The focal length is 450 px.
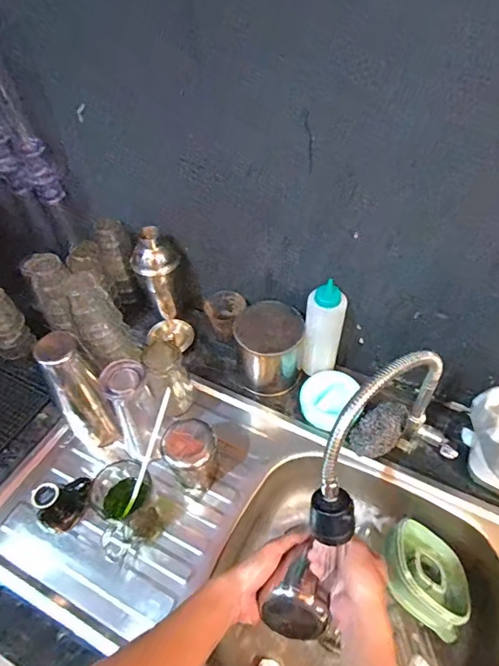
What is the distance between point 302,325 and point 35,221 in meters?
0.571

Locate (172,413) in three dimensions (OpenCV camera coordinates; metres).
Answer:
(-0.124, 0.132, 0.736)

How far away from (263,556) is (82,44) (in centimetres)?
74.6

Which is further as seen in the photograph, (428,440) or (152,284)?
(152,284)

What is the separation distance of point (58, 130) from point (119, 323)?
349mm

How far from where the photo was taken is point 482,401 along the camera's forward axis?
618mm

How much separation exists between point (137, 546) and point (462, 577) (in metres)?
0.475

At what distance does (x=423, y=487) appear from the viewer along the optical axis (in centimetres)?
66.4

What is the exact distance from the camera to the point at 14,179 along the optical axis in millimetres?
844

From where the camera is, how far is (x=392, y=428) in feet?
2.221

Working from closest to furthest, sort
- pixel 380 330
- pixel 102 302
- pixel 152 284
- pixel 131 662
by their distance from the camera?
pixel 131 662 → pixel 102 302 → pixel 380 330 → pixel 152 284

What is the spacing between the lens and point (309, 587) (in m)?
0.530

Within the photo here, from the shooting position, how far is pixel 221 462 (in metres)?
0.705

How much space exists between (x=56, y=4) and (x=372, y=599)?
83.3 centimetres

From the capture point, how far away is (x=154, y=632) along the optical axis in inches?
17.47

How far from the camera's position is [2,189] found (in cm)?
91.5

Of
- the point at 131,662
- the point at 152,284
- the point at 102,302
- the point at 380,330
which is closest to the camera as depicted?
the point at 131,662

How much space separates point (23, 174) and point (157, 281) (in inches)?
11.35

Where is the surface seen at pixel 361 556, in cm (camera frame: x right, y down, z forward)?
(12.8, 25.4, 49.9)

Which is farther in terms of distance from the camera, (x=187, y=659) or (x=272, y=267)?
(x=272, y=267)

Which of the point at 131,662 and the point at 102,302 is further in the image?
the point at 102,302

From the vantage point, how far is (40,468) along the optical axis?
706mm

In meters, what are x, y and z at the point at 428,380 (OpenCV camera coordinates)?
(0.235, 0.062, 0.580)
